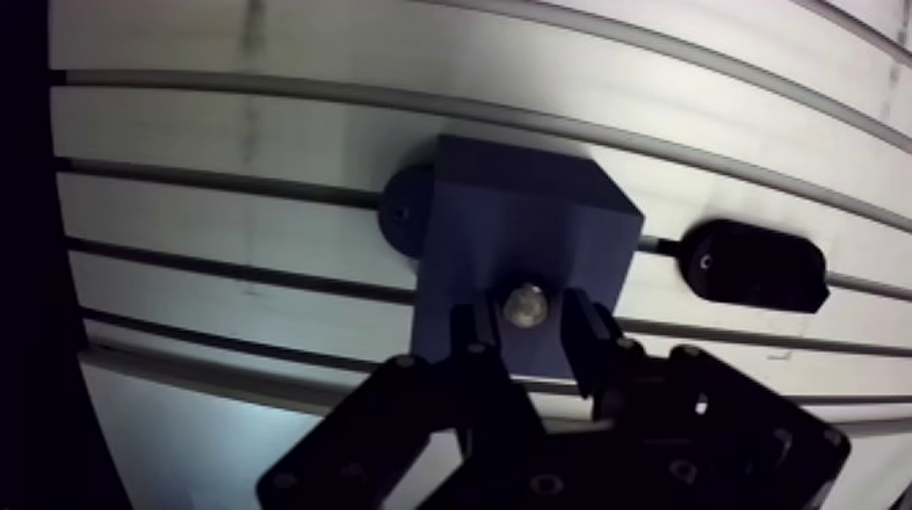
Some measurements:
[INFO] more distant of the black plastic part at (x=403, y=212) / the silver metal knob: the black plastic part
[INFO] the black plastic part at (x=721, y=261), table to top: 37 mm
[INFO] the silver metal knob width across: 15 mm
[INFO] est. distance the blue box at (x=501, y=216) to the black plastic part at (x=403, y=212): 73 mm
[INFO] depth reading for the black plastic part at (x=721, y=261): 243 mm
